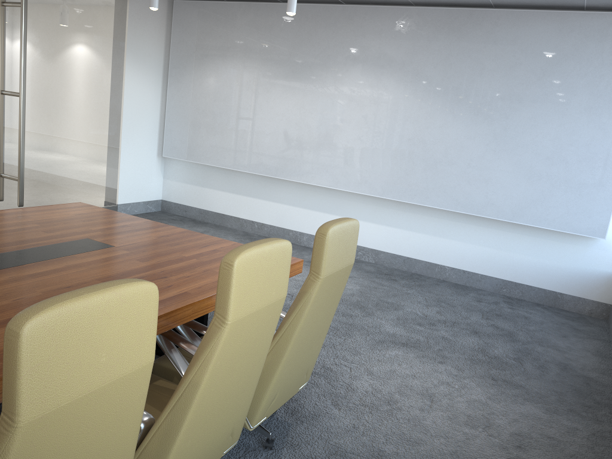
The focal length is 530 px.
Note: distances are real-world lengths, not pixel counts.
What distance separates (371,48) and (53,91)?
4.23 metres

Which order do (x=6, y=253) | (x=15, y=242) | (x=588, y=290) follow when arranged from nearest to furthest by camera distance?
(x=6, y=253) < (x=15, y=242) < (x=588, y=290)

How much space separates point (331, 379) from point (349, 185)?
3854 mm

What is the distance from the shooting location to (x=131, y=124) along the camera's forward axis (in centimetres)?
830

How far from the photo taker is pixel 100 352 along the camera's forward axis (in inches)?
53.2

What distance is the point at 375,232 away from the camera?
24.8 ft

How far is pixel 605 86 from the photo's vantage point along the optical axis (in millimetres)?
5890

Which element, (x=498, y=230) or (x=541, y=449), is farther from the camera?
(x=498, y=230)

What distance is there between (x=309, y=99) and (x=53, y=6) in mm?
3498

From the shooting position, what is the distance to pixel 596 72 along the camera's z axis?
5.91 m

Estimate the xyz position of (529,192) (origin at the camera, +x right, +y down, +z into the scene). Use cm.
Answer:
(269, -44, 638)

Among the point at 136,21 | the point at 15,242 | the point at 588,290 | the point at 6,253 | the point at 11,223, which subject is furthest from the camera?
the point at 136,21

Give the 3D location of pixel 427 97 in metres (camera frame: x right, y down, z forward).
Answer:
(1.55, -1.69, 6.78)

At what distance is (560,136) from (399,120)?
1.95 m

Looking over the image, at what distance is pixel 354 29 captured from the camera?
710 centimetres

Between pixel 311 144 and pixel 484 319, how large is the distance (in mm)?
3401

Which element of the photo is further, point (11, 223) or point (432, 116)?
point (432, 116)

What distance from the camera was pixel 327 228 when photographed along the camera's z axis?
2578mm

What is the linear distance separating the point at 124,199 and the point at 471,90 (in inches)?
215

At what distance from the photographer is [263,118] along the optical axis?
7906 mm

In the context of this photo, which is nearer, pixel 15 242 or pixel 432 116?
pixel 15 242

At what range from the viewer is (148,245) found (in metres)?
3.68

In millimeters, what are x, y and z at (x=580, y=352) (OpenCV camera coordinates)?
(2697, 1209, 5217)
